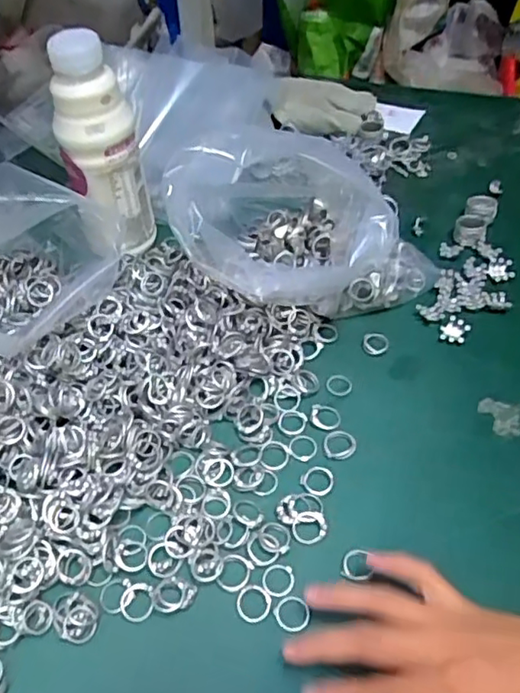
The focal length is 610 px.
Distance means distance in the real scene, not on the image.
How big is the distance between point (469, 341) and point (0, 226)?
380mm

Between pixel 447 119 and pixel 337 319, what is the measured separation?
362 mm

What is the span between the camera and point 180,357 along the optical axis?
0.471 meters

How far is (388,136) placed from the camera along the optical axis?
2.341 feet

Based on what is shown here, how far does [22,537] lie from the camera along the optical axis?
0.385 meters

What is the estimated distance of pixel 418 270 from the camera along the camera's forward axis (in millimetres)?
543

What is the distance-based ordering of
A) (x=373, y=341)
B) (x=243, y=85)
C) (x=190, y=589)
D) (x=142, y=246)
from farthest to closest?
(x=243, y=85), (x=142, y=246), (x=373, y=341), (x=190, y=589)

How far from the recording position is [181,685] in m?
0.344

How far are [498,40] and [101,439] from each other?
168.0 centimetres

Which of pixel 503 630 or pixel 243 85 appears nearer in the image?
pixel 503 630

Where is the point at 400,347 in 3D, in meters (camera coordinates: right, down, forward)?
(0.114, 0.001, 0.505)

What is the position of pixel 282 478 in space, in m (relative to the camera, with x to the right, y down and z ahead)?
(0.015, 0.092, 0.426)

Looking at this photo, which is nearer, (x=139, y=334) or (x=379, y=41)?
(x=139, y=334)

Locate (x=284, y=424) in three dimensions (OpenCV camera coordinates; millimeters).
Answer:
(18, 58, 456)

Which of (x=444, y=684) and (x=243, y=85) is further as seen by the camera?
(x=243, y=85)

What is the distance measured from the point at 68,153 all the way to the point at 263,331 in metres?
0.217

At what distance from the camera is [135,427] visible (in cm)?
43.1

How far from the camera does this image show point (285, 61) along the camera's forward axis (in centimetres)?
167.6

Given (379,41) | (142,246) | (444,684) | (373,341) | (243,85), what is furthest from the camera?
(379,41)

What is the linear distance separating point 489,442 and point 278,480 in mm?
155

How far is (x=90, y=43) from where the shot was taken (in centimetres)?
46.0

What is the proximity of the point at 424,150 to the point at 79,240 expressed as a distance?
39.1cm

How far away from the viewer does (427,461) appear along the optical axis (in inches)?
17.18
